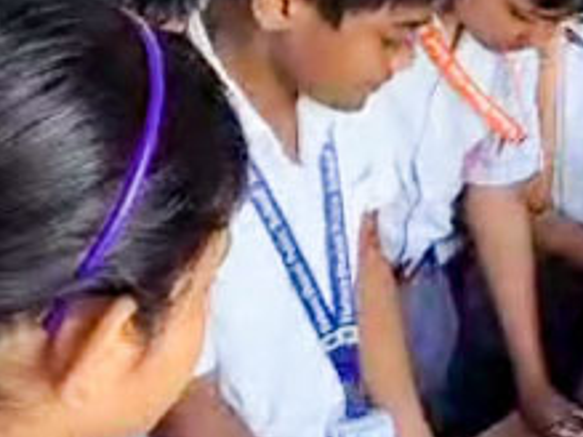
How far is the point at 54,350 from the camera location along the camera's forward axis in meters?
0.67

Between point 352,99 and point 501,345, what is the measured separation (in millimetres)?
660

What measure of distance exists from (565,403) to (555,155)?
423mm

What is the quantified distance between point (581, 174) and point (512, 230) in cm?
22

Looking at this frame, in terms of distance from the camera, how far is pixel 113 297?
66 cm

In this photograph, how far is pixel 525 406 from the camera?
142 centimetres

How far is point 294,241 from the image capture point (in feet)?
3.77

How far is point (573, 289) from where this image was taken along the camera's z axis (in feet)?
5.72

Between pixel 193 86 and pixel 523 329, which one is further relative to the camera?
pixel 523 329

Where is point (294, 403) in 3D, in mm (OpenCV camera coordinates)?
(4, 172, 1175)

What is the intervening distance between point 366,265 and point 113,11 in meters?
0.75

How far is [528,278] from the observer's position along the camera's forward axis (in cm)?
158

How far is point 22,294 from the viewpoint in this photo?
2.05 feet

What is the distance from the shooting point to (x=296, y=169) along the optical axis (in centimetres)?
115

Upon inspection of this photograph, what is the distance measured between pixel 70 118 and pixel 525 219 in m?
1.06

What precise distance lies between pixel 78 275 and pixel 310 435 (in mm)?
606

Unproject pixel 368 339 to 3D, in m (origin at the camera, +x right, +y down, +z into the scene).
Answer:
(0.09, 0.13, 1.37)

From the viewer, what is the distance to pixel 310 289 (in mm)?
1165

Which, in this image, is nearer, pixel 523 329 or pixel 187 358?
pixel 187 358

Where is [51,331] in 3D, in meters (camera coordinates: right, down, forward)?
(-0.12, 0.06, 0.66)
